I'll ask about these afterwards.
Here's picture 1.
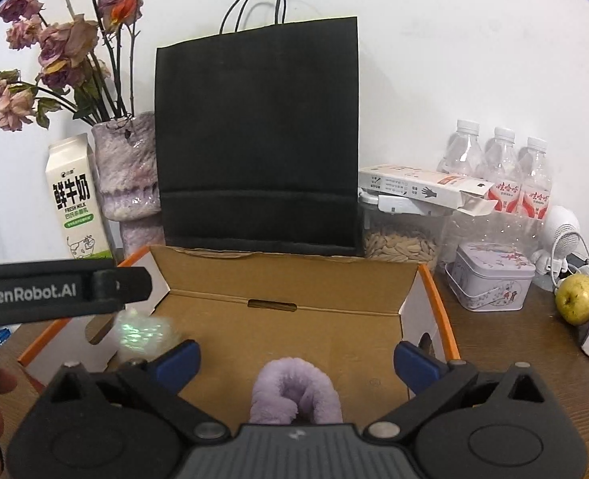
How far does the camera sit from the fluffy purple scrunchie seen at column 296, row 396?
Approx. 0.172 meters.
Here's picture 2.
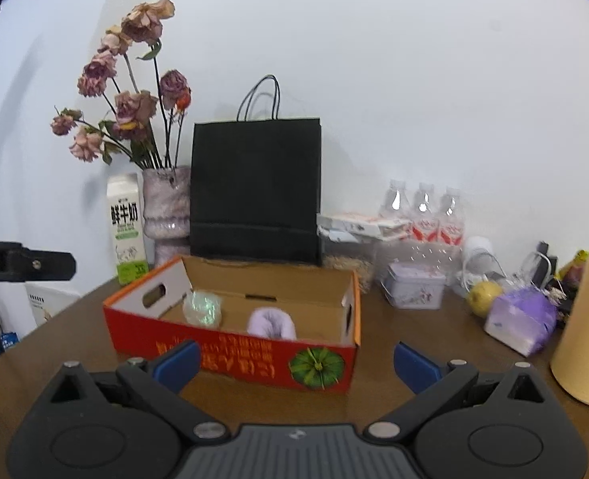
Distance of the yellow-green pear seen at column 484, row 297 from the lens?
Approx. 0.439 meters.
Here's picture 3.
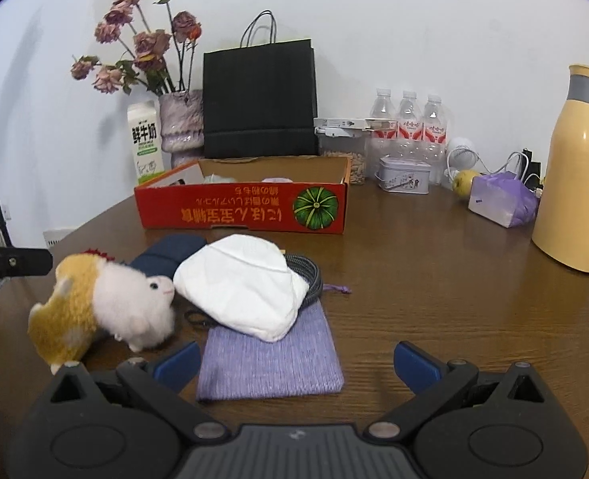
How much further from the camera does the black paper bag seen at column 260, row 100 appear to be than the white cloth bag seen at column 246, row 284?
Approx. 0.355 meters.
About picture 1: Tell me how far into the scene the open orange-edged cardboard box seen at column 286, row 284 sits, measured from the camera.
Approx. 0.324 meters.
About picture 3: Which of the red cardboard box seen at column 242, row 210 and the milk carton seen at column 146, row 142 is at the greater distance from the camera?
The milk carton.
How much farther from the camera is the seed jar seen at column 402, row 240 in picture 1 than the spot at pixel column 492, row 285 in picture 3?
0.068 meters.
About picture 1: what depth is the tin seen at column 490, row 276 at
Approx. 0.292 meters.
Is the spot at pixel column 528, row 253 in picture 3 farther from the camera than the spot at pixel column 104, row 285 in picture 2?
No.
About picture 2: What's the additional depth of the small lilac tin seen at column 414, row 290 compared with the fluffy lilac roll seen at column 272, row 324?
Approx. 0.150 meters.
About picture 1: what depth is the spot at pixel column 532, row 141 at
Approx. 0.315 meters.
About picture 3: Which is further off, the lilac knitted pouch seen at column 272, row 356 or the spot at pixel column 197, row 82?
The spot at pixel column 197, row 82.
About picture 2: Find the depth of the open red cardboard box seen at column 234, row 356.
Approx. 0.301 meters.
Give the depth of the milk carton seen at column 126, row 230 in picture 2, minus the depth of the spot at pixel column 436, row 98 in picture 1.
0.196 meters.
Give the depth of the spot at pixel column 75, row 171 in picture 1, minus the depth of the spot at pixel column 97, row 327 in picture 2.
-0.063 meters.
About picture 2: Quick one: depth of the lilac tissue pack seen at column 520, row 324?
Approx. 0.348 meters.
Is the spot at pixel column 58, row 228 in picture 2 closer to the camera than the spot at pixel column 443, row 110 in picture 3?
No.
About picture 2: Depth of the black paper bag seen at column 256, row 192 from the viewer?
Approx. 0.533 meters.
